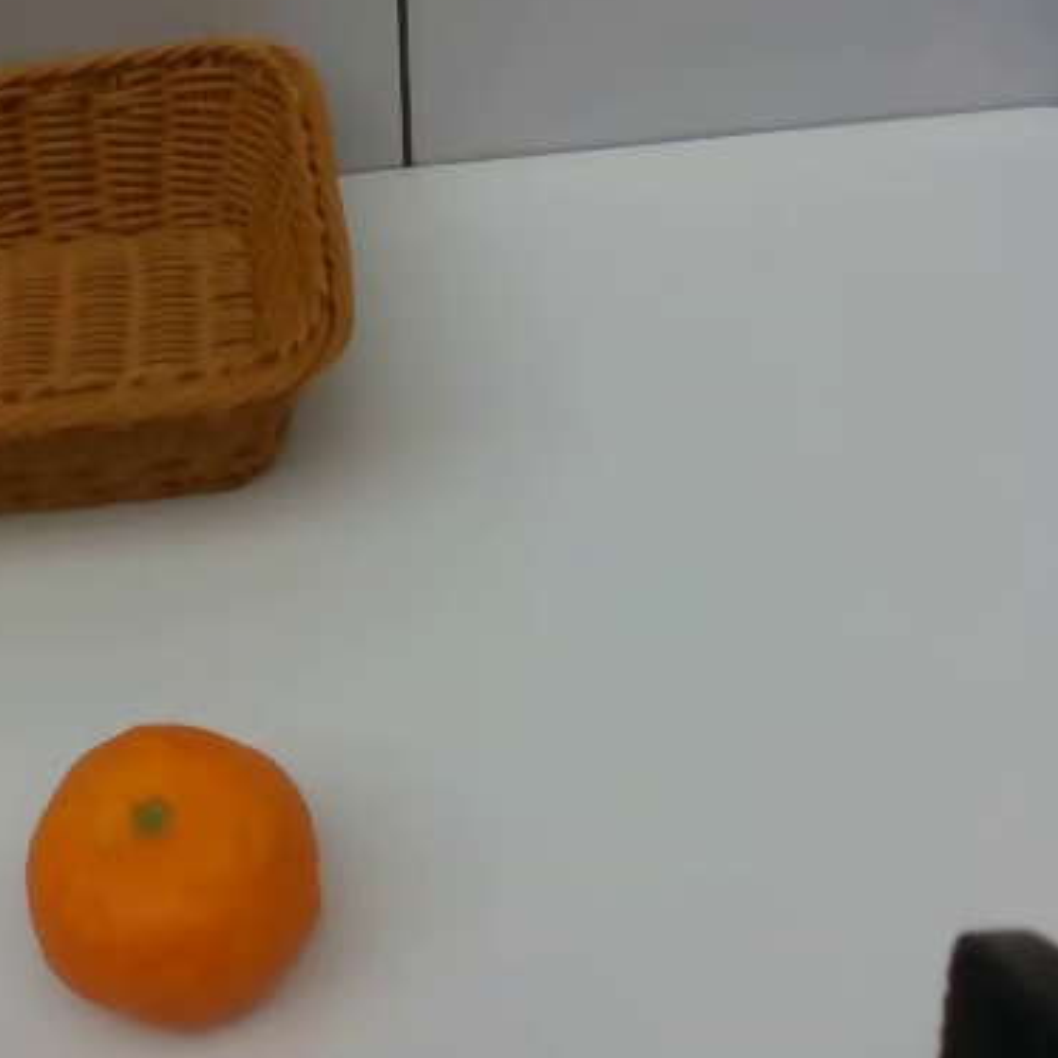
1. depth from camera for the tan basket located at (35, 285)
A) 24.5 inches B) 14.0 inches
A
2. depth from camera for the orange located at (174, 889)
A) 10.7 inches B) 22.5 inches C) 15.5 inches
C
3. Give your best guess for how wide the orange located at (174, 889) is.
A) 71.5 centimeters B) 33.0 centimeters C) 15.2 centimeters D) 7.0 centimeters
D
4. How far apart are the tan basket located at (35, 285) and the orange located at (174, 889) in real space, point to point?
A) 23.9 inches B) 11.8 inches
B
